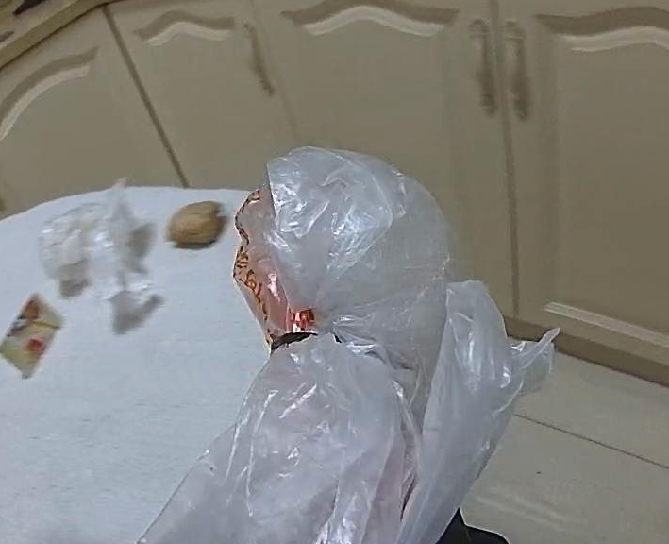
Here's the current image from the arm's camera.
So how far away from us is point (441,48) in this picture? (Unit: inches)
28.5 in
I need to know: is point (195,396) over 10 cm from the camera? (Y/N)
Y
